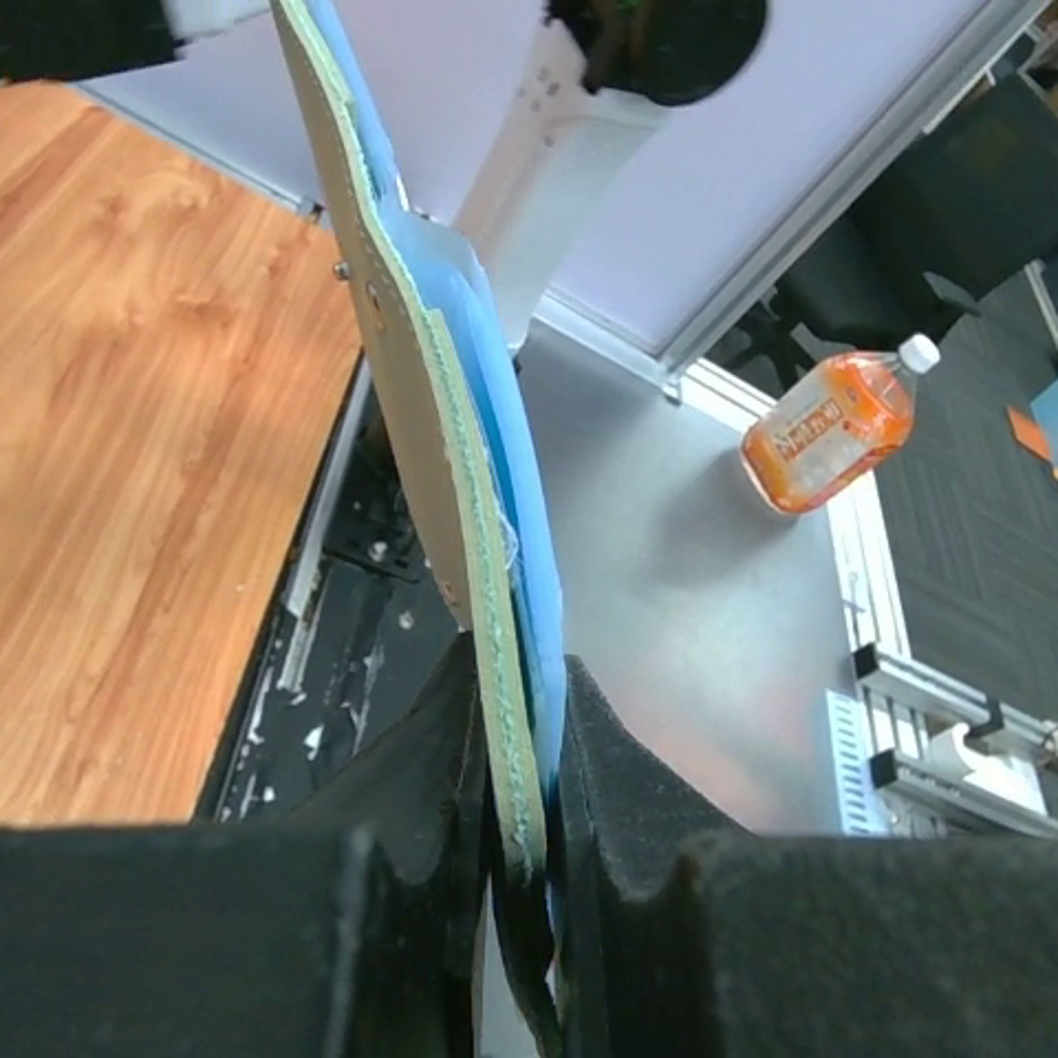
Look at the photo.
To grasp the bottle at pixel (829,430), the gripper must open about 10 centimetres.
The camera sees the bottle at pixel (829,430) at a depth of 87 centimetres.
At full length, the bottle at pixel (829,430) measures close to 20 centimetres.
